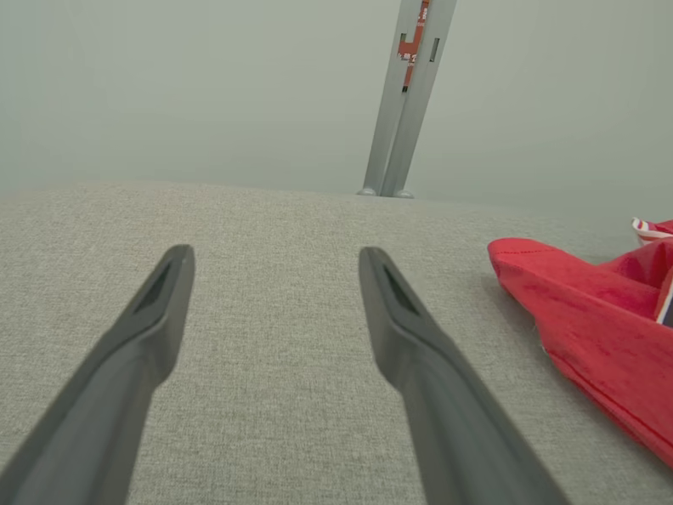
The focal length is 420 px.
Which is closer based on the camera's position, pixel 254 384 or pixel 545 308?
pixel 254 384

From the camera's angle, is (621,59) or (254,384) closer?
(254,384)

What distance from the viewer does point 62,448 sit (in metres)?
0.053

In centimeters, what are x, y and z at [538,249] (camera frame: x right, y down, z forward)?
(13.7, -0.3, 31.1)

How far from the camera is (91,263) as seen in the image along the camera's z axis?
11.26 inches

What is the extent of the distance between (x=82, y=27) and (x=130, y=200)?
388 millimetres

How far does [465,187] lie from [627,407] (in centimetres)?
62.0

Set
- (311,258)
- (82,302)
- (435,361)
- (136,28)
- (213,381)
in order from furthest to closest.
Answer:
(136,28) → (311,258) → (82,302) → (213,381) → (435,361)

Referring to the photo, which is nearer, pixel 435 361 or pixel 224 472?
pixel 435 361

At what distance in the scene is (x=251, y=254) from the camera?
0.322 meters

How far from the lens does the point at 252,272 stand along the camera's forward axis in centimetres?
30.2

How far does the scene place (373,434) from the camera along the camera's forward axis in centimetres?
21.7

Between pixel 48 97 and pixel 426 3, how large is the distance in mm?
615

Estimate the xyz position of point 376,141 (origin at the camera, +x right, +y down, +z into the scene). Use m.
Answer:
(0.067, -0.194, 0.737)

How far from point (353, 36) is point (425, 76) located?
135 millimetres

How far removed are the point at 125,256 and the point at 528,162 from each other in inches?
28.96

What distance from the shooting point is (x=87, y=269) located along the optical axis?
279mm

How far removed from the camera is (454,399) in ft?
0.230

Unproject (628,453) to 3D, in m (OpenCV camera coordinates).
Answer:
(0.149, 0.104, 0.239)

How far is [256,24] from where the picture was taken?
59.8cm

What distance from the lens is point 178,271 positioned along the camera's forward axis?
0.088m

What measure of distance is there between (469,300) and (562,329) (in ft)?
0.213

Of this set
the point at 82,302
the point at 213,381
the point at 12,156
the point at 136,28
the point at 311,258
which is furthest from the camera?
the point at 12,156
